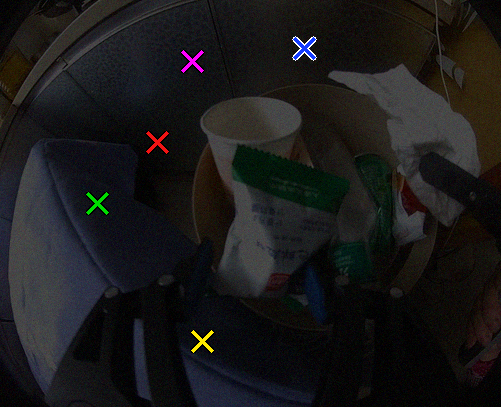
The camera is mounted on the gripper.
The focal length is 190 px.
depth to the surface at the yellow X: 8.0 centimetres
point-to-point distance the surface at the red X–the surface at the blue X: 51.2 centimetres
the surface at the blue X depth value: 23.6 centimetres
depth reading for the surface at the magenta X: 27.3 centimetres
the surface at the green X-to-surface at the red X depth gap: 41.7 centimetres
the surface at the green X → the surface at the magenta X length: 29.0 centimetres
